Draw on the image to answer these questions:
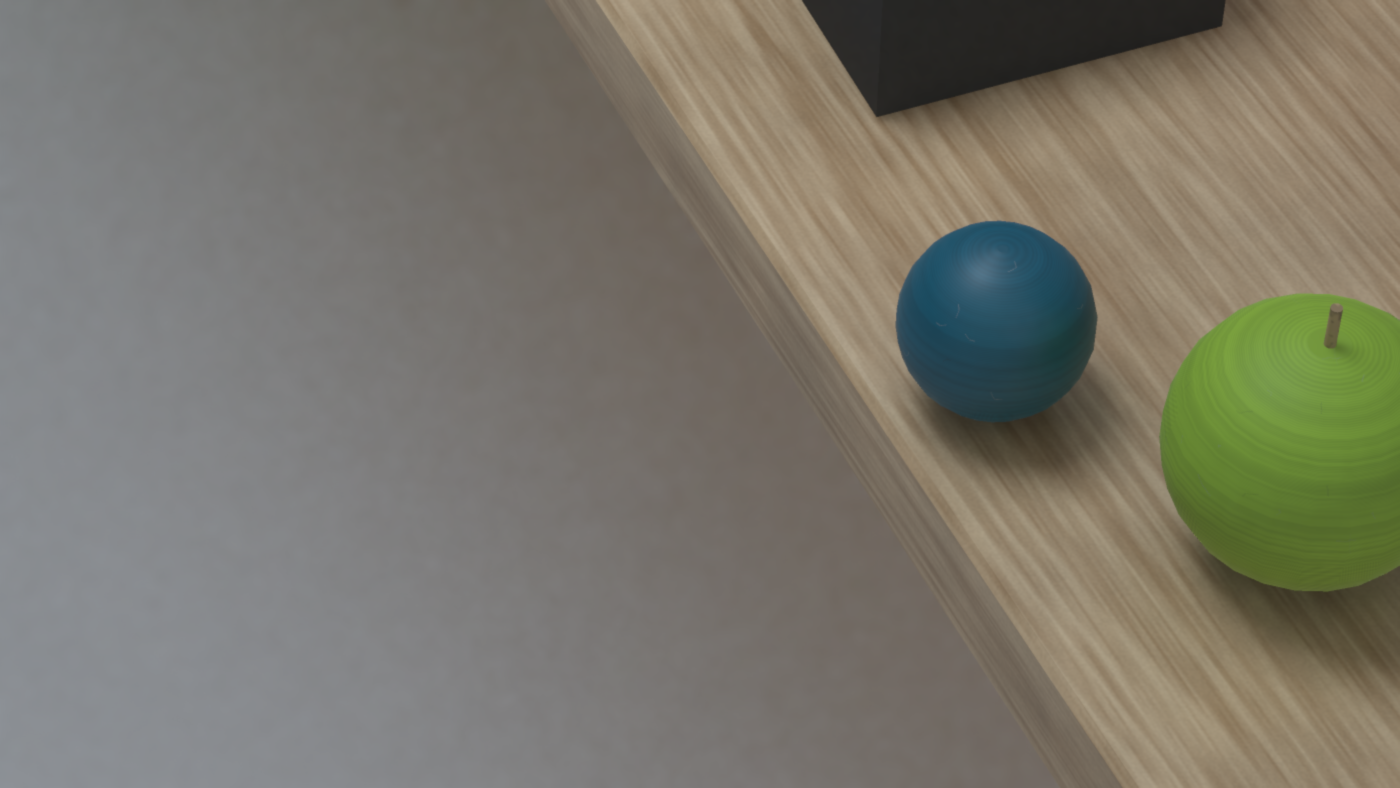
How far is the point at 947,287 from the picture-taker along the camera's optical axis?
74.2cm

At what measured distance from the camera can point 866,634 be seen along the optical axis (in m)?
1.529

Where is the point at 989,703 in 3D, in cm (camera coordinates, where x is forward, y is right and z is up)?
(150.4, 12.2, -13.1)

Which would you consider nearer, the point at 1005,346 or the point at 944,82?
the point at 1005,346

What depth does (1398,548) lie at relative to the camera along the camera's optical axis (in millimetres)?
709

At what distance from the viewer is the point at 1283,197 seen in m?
0.817

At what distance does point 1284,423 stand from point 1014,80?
0.562 feet

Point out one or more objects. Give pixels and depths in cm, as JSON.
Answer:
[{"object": "ball", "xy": [996, 321], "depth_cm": 73.7}]

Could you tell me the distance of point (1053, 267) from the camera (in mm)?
744

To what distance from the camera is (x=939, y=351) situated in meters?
0.743

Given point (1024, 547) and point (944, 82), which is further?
point (944, 82)

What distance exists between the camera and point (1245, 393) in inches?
27.66

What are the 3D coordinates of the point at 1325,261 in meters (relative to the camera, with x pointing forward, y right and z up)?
(0.803, 0.141, 0.030)

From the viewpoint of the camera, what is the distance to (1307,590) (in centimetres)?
72.1

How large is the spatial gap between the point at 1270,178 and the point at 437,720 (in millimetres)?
740

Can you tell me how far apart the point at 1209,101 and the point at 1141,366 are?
0.297 ft

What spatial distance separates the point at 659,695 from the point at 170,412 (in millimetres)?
277

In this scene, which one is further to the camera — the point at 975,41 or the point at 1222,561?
the point at 975,41
